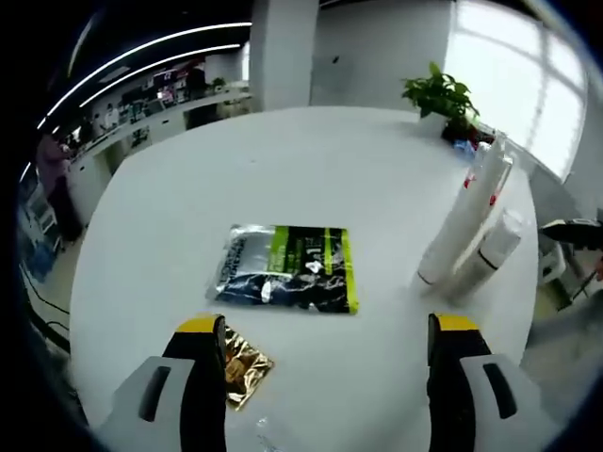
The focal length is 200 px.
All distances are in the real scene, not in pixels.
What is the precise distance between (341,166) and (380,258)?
0.802ft

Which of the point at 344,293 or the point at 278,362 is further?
the point at 344,293

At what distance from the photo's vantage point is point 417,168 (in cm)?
45.1

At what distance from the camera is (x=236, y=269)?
0.691ft

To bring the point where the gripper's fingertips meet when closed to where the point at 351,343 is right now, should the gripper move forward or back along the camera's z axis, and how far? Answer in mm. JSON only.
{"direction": "forward", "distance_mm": 39}

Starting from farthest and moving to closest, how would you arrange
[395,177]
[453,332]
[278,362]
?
1. [395,177]
2. [278,362]
3. [453,332]

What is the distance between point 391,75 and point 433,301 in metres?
2.712

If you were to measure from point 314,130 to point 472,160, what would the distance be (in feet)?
2.005

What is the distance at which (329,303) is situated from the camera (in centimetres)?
19.1

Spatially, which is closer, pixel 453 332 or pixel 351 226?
pixel 453 332

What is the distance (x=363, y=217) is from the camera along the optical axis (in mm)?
290

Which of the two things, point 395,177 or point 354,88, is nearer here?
point 395,177

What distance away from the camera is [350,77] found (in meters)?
2.210

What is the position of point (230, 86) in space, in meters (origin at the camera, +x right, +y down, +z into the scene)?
(-2.122, -3.449, 3.413)

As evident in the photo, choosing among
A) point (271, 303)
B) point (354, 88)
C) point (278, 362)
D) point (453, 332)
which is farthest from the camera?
point (354, 88)

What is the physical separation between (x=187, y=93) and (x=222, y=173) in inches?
147.51

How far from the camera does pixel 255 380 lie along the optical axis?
0.428ft

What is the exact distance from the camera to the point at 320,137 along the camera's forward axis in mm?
542

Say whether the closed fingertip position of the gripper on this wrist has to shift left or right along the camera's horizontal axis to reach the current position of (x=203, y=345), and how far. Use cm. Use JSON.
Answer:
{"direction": "left", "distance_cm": 5.0}

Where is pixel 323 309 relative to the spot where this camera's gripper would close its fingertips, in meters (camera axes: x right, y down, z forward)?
(0.006, 0.026, 0.062)

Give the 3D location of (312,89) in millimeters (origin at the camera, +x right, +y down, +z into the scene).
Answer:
(-133, -2402, 2746)

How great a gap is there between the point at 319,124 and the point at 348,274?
0.623 metres

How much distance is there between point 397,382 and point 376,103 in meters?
2.877

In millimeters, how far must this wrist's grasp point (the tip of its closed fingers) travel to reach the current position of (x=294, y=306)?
71

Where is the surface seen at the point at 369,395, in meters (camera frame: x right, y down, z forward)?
(0.043, 0.142, 0.126)

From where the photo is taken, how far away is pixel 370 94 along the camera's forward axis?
2175mm

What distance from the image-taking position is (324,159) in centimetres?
42.8
